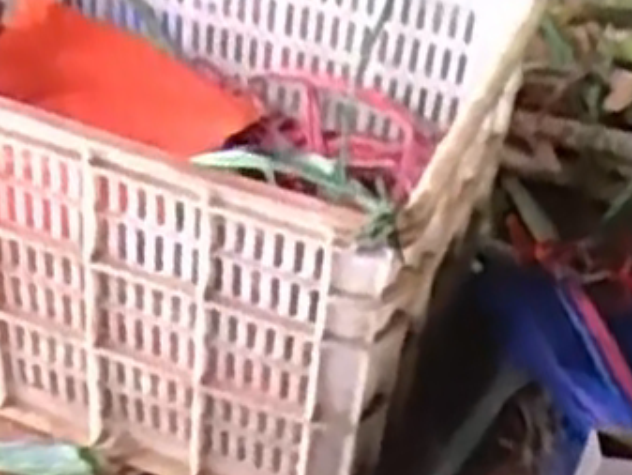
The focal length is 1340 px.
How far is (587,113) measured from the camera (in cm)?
122.6

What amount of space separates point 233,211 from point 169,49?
372 millimetres

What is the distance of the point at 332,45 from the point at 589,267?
32.4 centimetres

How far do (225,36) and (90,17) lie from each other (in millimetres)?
111

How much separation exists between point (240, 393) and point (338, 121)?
307 mm

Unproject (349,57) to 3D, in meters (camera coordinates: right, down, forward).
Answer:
(0.027, -0.145, 1.086)

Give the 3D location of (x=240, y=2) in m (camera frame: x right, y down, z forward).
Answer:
(-0.060, -0.188, 1.087)

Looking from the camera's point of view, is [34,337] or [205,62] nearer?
[34,337]

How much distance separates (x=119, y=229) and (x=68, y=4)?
29.6 centimetres

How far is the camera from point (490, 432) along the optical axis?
100.1 cm

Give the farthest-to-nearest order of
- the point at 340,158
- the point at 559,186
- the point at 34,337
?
the point at 559,186 > the point at 340,158 > the point at 34,337

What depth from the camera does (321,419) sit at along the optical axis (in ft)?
2.940

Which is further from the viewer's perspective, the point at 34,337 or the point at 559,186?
the point at 559,186

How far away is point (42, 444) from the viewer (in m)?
0.996

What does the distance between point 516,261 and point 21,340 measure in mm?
440

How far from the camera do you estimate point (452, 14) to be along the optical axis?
1.018 m

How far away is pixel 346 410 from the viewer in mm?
884

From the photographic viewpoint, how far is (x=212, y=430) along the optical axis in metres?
0.960

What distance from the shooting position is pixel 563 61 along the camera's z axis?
1242 millimetres

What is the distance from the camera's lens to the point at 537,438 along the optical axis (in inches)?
40.50

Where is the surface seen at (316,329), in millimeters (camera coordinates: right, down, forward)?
(0, 59, 852)

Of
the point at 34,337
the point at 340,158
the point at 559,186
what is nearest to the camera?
the point at 34,337
